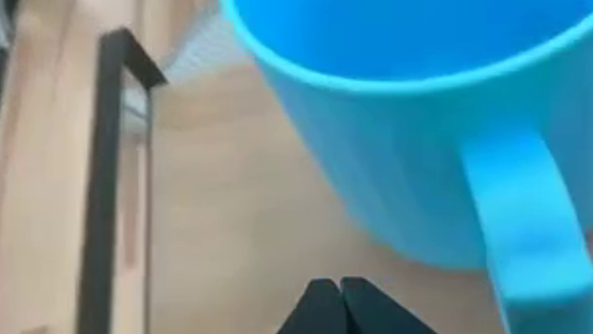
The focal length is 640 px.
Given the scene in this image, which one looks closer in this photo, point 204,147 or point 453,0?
point 453,0

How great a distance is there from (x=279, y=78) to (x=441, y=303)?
8.9 centimetres

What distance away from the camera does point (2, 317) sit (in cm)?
41.7

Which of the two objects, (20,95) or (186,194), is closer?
(186,194)

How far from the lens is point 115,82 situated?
0.740 ft

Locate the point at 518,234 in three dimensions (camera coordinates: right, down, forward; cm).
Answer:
(3.3, 1.0, 9.7)

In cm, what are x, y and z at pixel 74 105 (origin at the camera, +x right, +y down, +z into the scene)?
(-17.9, -4.9, 51.0)

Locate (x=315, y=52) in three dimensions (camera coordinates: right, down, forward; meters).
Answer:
(0.005, -0.029, 0.164)

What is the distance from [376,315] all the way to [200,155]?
15.6 cm

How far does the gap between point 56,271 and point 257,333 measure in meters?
0.278

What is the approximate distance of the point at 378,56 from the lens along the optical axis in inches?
7.22

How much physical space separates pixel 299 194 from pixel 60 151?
1.087 feet

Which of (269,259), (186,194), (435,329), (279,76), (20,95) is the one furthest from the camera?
(20,95)

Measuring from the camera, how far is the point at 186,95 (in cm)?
25.4

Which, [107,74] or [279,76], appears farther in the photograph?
[107,74]

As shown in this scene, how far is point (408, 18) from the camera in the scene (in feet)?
0.601

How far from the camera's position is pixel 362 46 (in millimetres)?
178

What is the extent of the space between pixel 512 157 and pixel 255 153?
5.17 inches

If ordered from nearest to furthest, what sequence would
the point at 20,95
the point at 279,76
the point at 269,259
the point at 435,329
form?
the point at 279,76 < the point at 435,329 < the point at 269,259 < the point at 20,95

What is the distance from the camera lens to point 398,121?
11.1cm

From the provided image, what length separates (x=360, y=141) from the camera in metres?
0.120

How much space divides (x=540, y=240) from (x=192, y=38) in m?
0.417

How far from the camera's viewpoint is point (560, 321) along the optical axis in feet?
0.310
